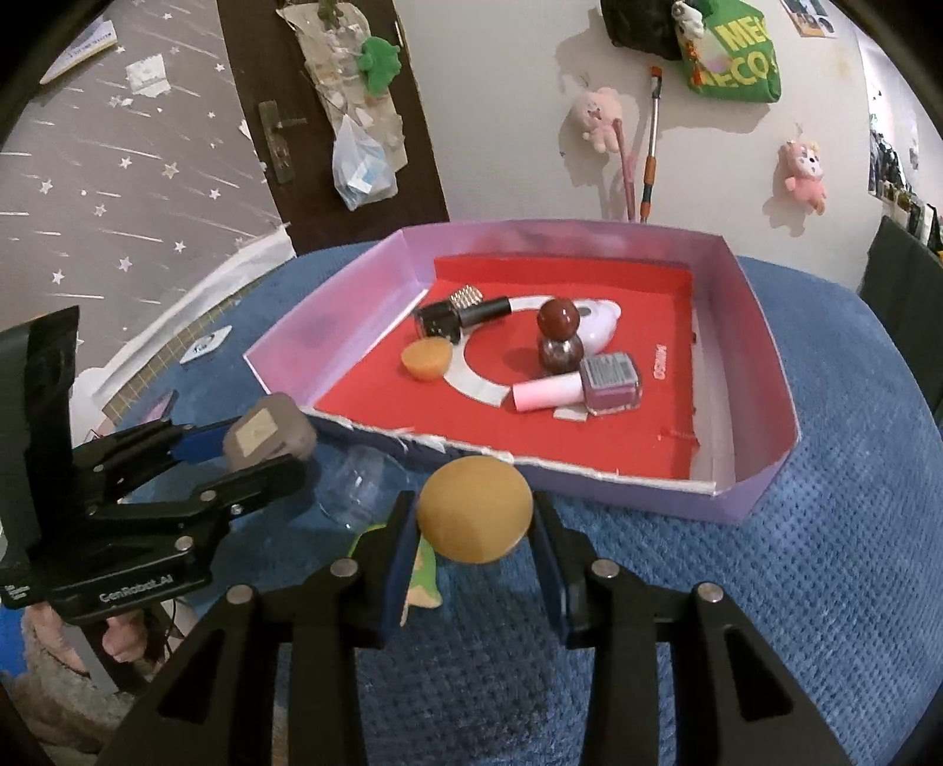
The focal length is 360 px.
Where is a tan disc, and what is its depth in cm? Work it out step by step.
Location: (476, 504)
Opposite edges: (475, 456), (475, 563)
Apparent size = 563 - 456 = 107 px
True size: about 3.5 cm
Depth = focal length * true size / apparent size = 360 * 3.5 / 107 = 11.8 cm
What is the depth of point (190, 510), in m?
0.10
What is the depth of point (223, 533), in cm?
10.9
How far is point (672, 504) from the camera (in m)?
0.14
